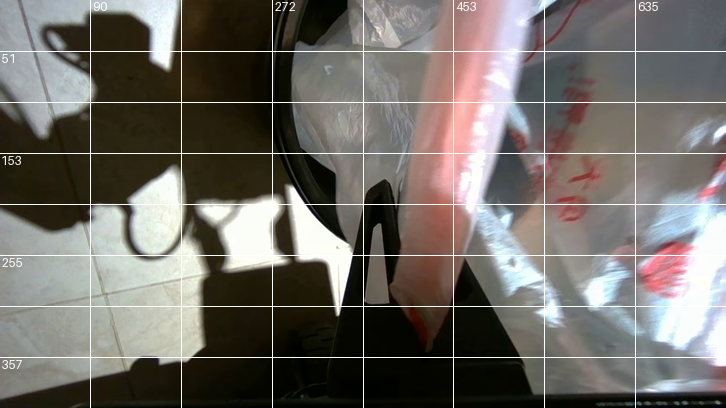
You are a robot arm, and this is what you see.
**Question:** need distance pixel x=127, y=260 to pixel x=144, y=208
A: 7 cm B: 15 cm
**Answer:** A

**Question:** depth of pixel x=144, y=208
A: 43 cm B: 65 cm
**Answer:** A

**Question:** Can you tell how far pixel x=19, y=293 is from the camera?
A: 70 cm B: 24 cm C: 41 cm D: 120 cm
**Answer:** C

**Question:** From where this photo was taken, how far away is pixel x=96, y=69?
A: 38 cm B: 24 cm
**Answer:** A

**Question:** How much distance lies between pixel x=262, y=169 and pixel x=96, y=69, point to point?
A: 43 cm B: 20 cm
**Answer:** B

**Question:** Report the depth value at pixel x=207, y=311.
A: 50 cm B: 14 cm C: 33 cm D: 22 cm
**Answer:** A

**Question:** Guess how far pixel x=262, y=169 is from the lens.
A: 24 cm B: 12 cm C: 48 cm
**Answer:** C

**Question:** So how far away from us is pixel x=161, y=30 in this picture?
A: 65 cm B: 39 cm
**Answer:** B

